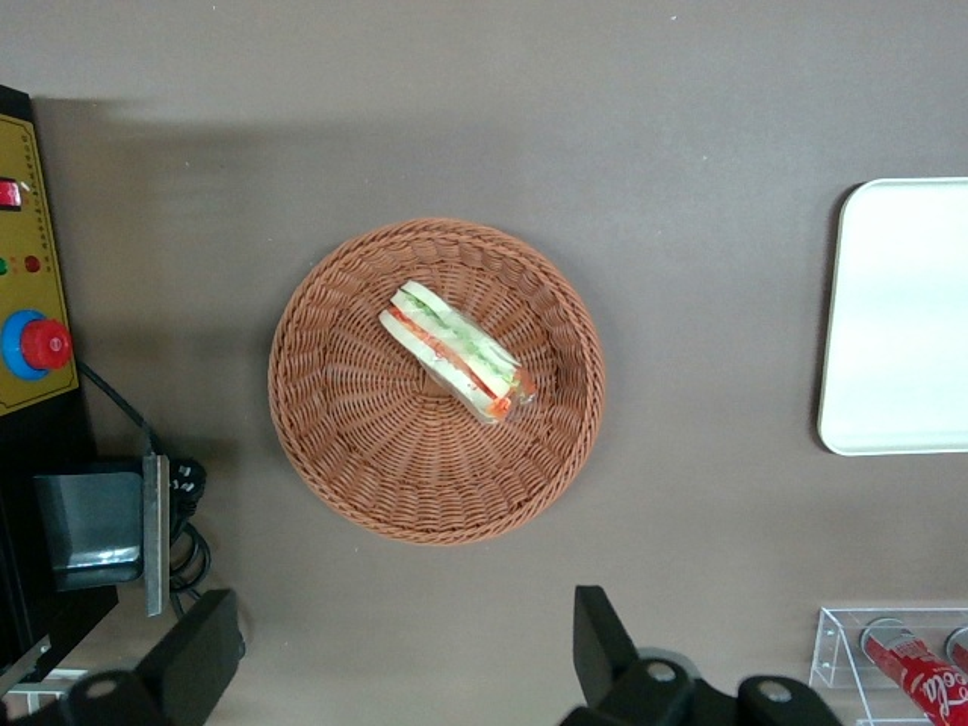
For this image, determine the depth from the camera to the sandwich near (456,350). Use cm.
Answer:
45.7 cm.
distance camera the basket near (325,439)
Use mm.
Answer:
546 mm.
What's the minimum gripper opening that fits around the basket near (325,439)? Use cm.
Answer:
29.1 cm.
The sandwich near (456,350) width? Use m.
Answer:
0.051 m.
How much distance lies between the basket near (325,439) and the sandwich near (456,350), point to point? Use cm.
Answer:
17.4 cm.
